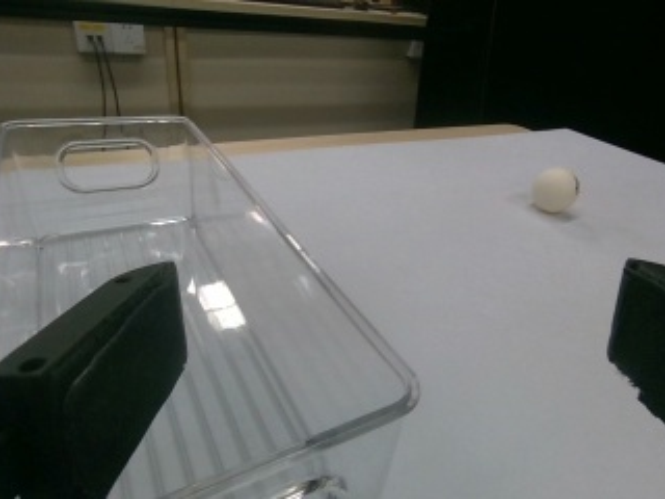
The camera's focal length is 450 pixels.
Determine whether the surface at (649, 346) or the surface at (273, 165) is closer to the camera. Format: JSON
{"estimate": "surface at (649, 346)"}

Determine whether the surface at (127, 400) or the surface at (562, 416) is closer to the camera. Format: JSON
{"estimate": "surface at (127, 400)"}

Determine whether the surface at (219, 337) or the surface at (618, 90) is closer to the camera. Format: JSON
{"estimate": "surface at (219, 337)"}

What's the distance from my viewpoint to the surface at (279, 111) in cm? Format: JSON
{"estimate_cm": 163.1}

Could you work out the distance between the surface at (649, 346) and the surface at (279, 111) in cm? Format: JSON
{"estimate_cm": 165.9}

